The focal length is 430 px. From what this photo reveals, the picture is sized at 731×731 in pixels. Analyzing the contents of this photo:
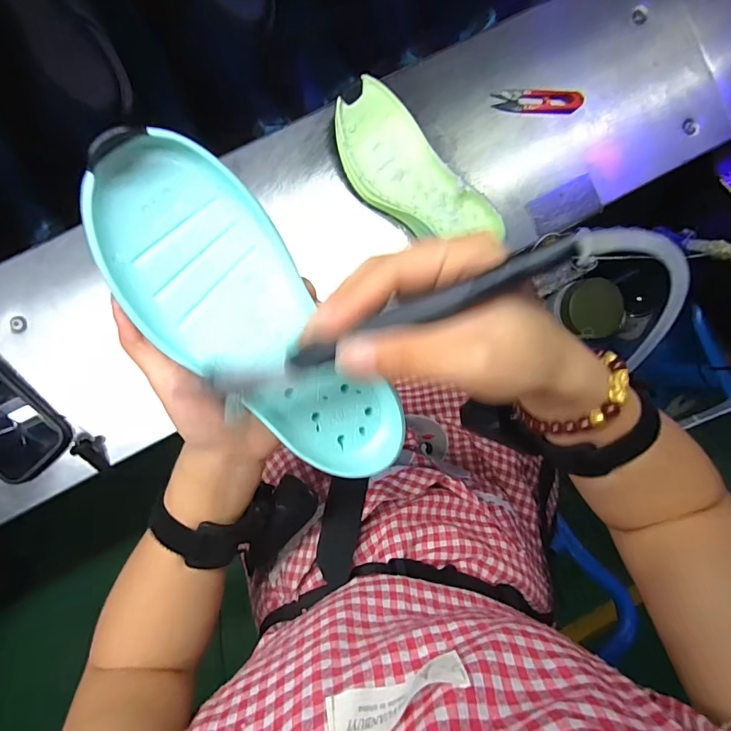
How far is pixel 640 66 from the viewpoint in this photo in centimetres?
50.4

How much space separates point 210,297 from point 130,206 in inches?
2.13

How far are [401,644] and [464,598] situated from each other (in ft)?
0.299

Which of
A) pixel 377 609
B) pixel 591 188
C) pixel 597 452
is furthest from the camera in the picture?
pixel 591 188

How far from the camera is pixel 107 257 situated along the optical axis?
0.199 m

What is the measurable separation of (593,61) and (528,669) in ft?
1.987

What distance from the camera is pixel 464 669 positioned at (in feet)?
0.625

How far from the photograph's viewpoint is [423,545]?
1.137ft

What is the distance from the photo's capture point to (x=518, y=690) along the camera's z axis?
0.624 ft

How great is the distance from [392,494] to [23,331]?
1.358 feet

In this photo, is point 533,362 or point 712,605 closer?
point 533,362

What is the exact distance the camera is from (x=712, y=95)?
0.521m

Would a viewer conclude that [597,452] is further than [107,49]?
No

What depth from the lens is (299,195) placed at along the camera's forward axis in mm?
466

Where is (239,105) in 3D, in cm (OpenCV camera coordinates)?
(-14.7, -30.4, 49.9)

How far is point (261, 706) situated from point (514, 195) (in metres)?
0.505

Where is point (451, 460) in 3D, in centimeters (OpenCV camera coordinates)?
(9.1, 10.1, 45.3)

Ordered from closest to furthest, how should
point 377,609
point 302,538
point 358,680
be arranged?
1. point 358,680
2. point 377,609
3. point 302,538

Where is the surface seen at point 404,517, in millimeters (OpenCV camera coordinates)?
(33, 126, 354)

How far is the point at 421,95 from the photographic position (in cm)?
46.6

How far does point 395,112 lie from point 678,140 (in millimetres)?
353

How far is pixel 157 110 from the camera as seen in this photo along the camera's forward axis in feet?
1.649
